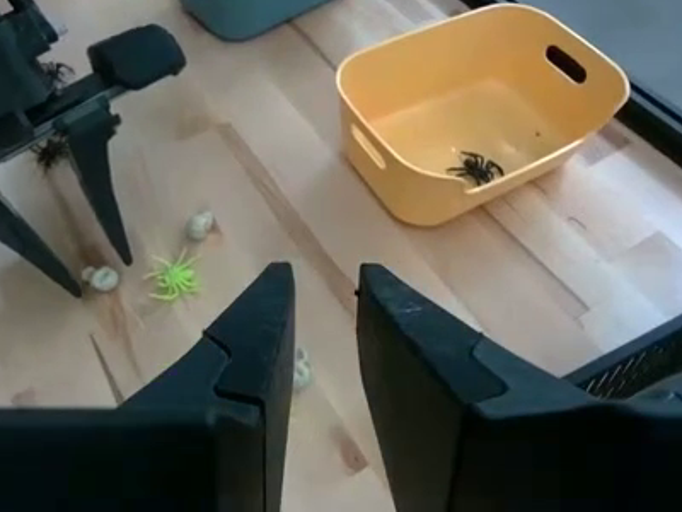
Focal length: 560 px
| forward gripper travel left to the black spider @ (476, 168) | 23 centimeters |
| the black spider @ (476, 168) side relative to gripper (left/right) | right |
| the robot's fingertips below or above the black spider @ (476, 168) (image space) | below |
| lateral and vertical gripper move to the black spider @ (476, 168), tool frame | 11 centimeters to the right, 5 centimeters down |
